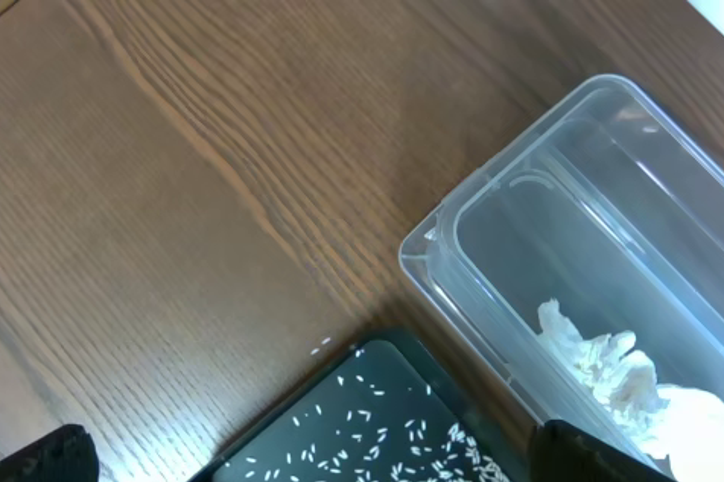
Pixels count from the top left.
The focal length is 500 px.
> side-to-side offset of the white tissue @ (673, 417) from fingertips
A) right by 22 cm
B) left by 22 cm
A
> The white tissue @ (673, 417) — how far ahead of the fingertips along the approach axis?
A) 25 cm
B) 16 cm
B
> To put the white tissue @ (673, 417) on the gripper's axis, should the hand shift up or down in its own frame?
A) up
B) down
B
